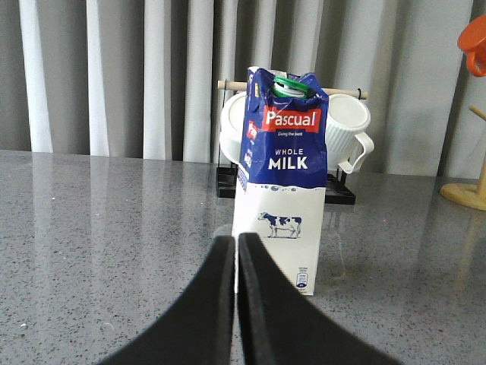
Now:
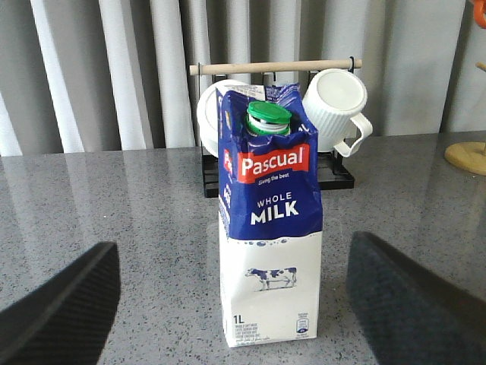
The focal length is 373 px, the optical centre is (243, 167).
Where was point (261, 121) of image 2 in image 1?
[284, 86]
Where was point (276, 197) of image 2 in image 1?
[290, 150]
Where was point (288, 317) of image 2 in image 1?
[291, 269]
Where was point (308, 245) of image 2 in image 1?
[313, 198]
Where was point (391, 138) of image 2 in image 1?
[392, 176]
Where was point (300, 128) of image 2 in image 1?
[314, 96]
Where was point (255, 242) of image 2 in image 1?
[270, 187]
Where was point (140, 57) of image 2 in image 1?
[173, 78]
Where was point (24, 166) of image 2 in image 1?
[53, 160]
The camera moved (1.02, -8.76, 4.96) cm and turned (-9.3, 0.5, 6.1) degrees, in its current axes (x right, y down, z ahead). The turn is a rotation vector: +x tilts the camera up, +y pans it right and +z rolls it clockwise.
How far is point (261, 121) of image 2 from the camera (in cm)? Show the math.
In image 1: (284, 86)
Lens distortion: small
Without the rotation = (284, 86) rotated by (9.3, -0.5, -6.1) degrees = (270, 16)
Shift in y = 16 − 121 = -105 px
Pixels from centre = 16 − 167 = -151 px
Depth = (focal length × move down − pixels from centre × move ahead) ÷ shift = (373 × (-8.76) − (-151) × 4.96) ÷ (-105) = (-3267.48 − (-748.96)) ÷ (-105) = -2518.52 ÷ (-105) = 24.0 cm
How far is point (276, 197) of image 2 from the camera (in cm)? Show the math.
In image 1: (290, 150)
Lens distortion: small
Without the rotation = (290, 150) rotated by (9.3, -0.5, -6.1) degrees = (282, 84)
Shift in y = 84 − 197 = -113 px
Pixels from centre = 84 − 167 = -83 px
Depth = (focal length × move down − pixels from centre × move ahead) ÷ shift = (373 × (-8.76) − (-83) × 4.96) ÷ (-113) = (-3267.48 − (-411.68)) ÷ (-113) = -2855.8 ÷ (-113) = 25.3 cm
